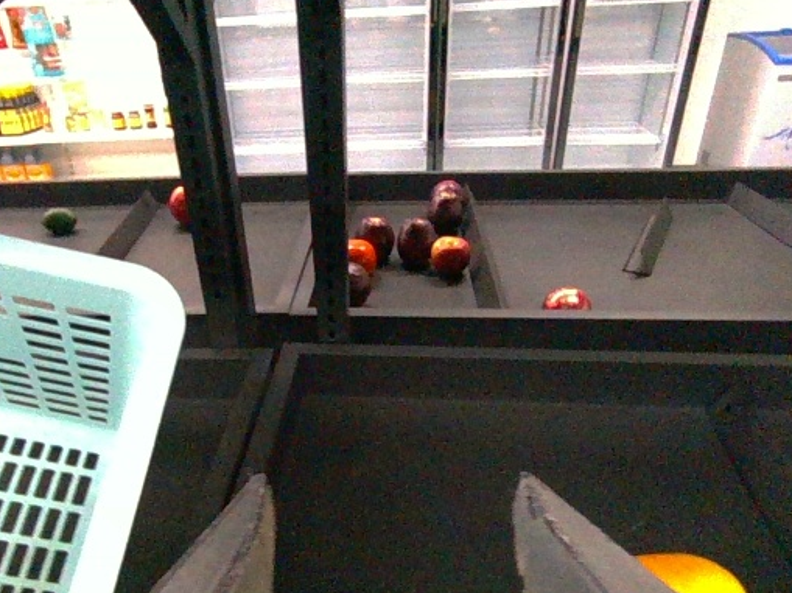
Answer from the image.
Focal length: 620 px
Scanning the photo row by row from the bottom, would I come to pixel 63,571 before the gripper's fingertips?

Yes.

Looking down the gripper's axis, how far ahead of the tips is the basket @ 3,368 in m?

About 0.279 metres.

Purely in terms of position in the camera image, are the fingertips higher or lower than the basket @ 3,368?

Lower.

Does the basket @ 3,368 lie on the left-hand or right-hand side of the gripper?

Left.

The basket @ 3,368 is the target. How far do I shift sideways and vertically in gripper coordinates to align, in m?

0.230 metres to the left; 0.148 metres down.

